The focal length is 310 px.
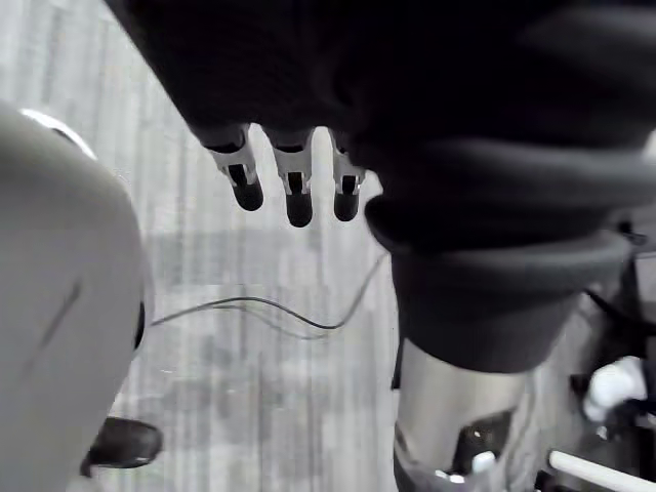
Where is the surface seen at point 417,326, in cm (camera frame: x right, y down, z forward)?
(2.0, 1.7, 7.7)

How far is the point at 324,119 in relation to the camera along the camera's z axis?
0.07 m

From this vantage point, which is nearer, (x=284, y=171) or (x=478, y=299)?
(x=478, y=299)

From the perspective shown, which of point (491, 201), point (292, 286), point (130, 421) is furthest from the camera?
point (292, 286)

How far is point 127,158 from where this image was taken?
0.53m

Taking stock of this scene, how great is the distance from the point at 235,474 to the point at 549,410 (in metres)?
0.91

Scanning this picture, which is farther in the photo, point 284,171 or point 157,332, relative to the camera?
point 157,332

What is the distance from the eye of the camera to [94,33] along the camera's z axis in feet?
1.69

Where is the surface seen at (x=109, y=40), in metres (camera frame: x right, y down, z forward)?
(-0.382, -0.363, 0.522)

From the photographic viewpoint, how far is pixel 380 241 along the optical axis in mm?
77

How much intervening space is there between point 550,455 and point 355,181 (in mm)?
1176

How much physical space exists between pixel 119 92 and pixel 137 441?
56.9 cm

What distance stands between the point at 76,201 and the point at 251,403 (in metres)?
0.52

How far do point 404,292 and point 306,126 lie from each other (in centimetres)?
5.0

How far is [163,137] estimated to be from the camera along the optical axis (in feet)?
1.80

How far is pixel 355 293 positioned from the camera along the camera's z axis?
2.326 ft

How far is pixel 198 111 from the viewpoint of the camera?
0.09m

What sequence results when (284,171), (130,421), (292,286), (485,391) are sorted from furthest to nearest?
(292,286) → (130,421) → (284,171) → (485,391)

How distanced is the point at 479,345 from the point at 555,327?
1.5 cm

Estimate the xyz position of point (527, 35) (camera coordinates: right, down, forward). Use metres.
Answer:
(0.025, -0.029, 0.040)

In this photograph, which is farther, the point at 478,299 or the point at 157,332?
the point at 157,332

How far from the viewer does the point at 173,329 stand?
54.9 centimetres

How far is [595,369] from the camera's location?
1049 millimetres
